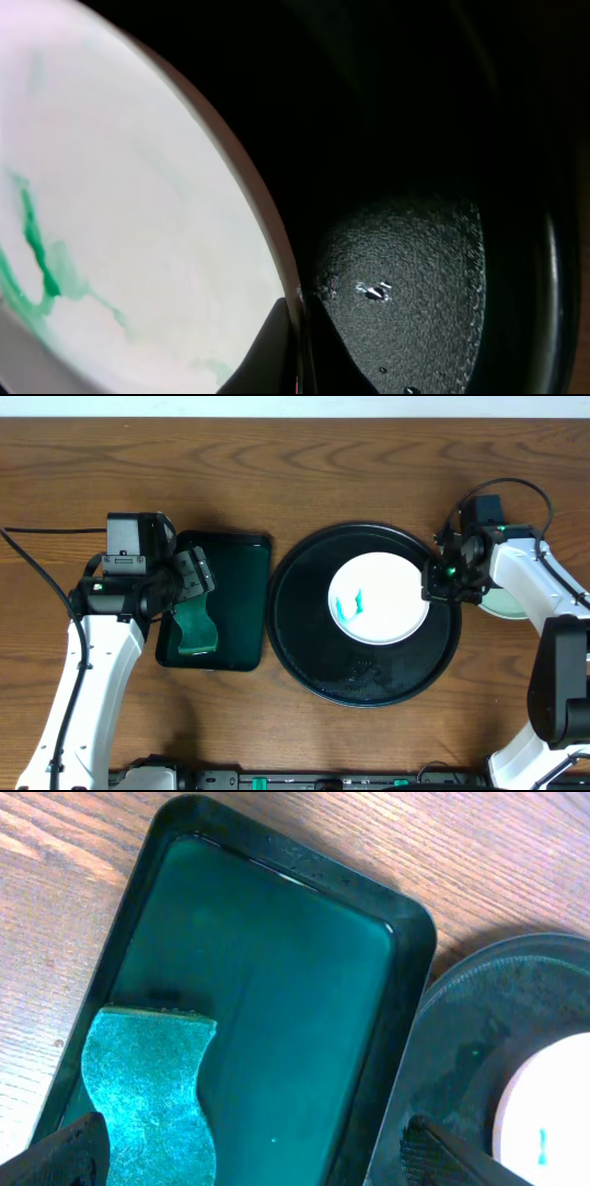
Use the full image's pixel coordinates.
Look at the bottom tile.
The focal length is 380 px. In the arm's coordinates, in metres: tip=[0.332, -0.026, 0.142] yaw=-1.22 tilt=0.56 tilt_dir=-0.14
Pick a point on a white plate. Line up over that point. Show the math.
White plate: pixel (566, 1105)
Where the gripper would land: (192, 1067)
Gap right in the picture ~ 0.308 m
Gap up in the picture ~ -0.043 m
Picture right, in the arm's axes = (cos(yaw), sin(yaw)) = (cos(-1.22), sin(-1.22)) = (0.344, -0.939)
Picture up, in the arm's axes = (-sin(yaw), cos(yaw)) = (0.939, 0.344)
Move = gap right * picture right + gap up * picture up = 0.308 * (0.344, -0.939) + (-0.043) * (0.939, 0.344) = (0.066, -0.304) m
New position = tip + move = (0.332, -0.026) + (0.066, -0.304) = (0.398, -0.330) m
Length of the move = sqrt(0.066**2 + (-0.304)**2) = 0.311 m
Lined up before the move (within 0.02 m)? 0.311 >= 0.02, so no
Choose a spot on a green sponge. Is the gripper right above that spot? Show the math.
Green sponge: pixel (149, 1105)
Where the gripper would land: (192, 1067)
Gap right in the picture ~ -0.024 m
Gap up in the picture ~ -0.020 m
Picture right, in the arm's axes = (cos(yaw), sin(yaw)) = (cos(-1.22), sin(-1.22)) = (0.344, -0.939)
Picture up, in the arm's axes = (-sin(yaw), cos(yaw)) = (0.939, 0.344)
Move = gap right * picture right + gap up * picture up = -0.024 * (0.344, -0.939) + (-0.020) * (0.939, 0.344) = (-0.027, 0.016) m
New position = tip + move = (0.332, -0.026) + (-0.027, 0.016) = (0.305, -0.010) m
Length of the move = sqrt((-0.027)**2 + 0.016**2) = 0.031 m
Lined up (within 0.02 m)? 0.031 >= 0.02, so no
